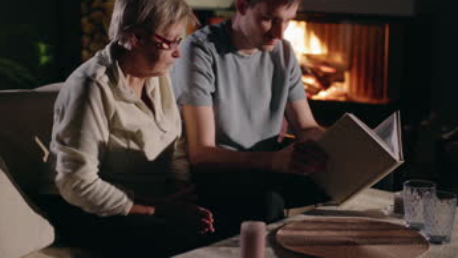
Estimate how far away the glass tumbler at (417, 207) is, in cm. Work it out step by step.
Edge pixels: (424, 180), (409, 227)
Actual span ≈ 11.1 cm
Span in pixels = sqrt((424 - 409)^2 + (227 - 180)^2) = 49 px
Focal length ≈ 680 px
Distance from the camera = focal length * actual span / span in pixels = 680 * 11.1 / 49 = 154.0 cm
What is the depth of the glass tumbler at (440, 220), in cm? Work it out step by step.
Edge pixels: (442, 191), (436, 244)
Actual span ≈ 11.4 cm
Span in pixels = sqrt((442 - 436)^2 + (244 - 191)^2) = 53 px
Distance from the camera = focal length * actual span / span in pixels = 680 * 11.4 / 53 = 146.3 cm
